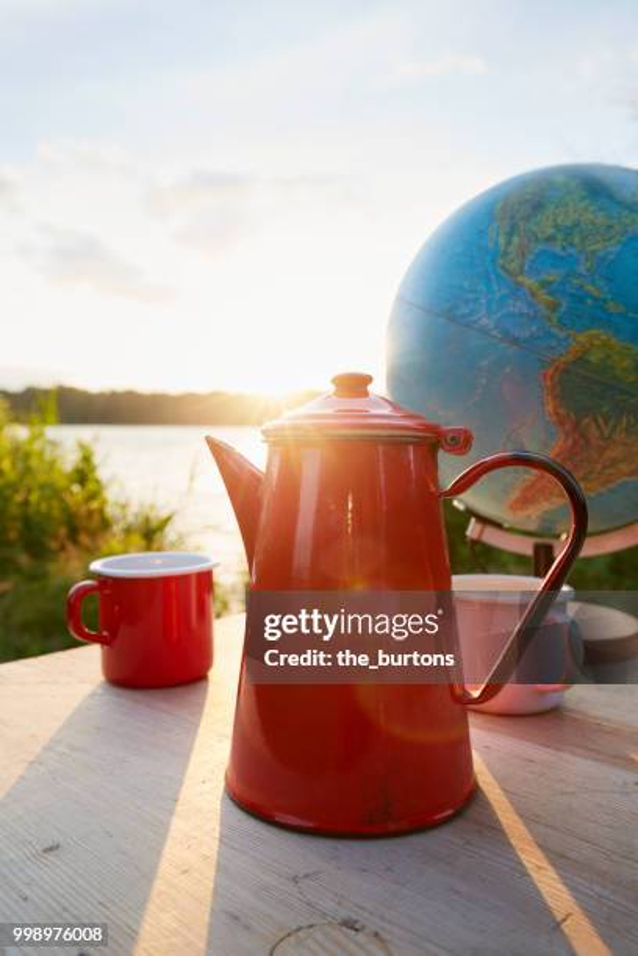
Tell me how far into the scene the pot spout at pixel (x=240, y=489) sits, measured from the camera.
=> 546 mm.
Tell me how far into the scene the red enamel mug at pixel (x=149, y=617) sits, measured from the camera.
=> 639 mm.
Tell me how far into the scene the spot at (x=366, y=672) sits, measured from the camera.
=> 475 mm.
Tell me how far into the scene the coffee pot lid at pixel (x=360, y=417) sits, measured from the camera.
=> 484 mm.
